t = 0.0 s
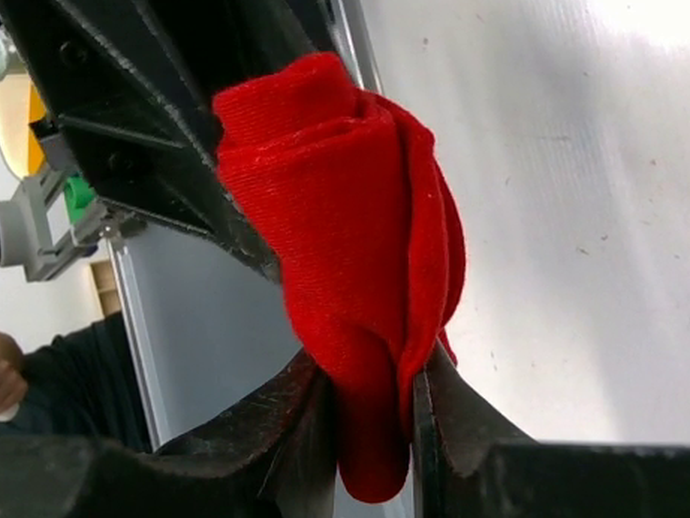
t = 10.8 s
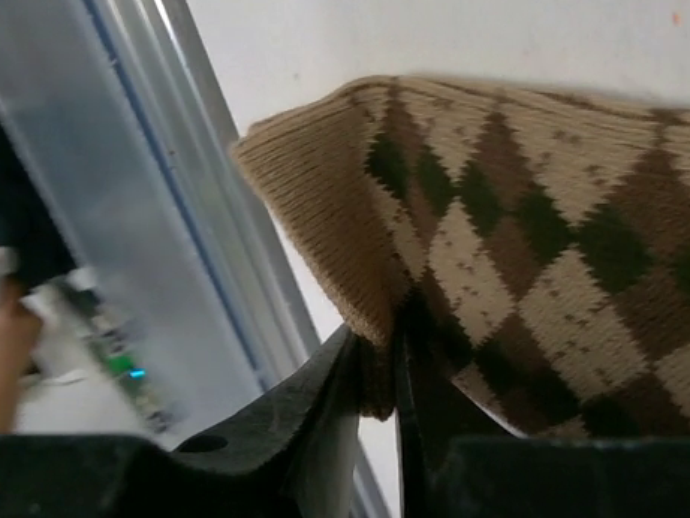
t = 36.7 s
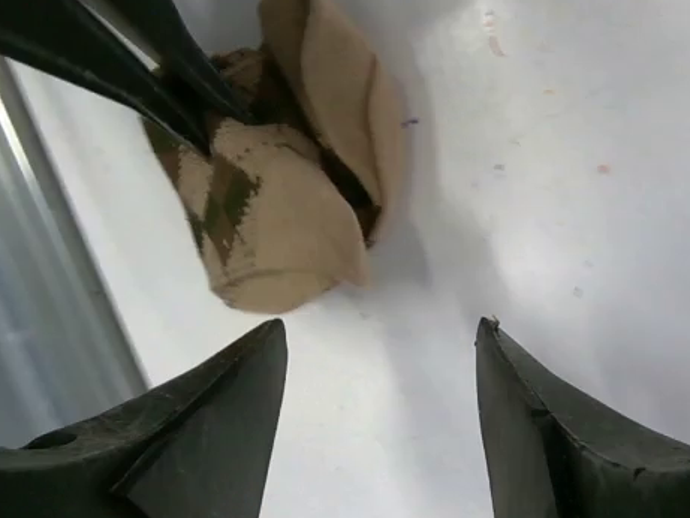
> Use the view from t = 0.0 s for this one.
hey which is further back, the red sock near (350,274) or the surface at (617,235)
surface at (617,235)
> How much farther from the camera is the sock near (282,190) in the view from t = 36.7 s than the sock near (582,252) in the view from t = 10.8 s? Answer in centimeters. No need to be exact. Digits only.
6
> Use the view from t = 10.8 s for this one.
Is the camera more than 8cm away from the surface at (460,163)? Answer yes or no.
yes
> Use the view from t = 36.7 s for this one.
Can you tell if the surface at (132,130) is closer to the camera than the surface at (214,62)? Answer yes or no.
no
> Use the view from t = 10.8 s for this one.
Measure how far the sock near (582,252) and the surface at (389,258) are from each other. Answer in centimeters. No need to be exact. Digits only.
5
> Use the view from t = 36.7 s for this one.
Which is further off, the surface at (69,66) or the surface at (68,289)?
surface at (68,289)
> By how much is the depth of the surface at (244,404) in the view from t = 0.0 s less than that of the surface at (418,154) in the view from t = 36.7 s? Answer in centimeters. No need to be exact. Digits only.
10
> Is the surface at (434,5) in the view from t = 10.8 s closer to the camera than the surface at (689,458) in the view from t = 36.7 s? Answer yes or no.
no
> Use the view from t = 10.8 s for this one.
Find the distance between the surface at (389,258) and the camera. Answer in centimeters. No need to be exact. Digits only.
14
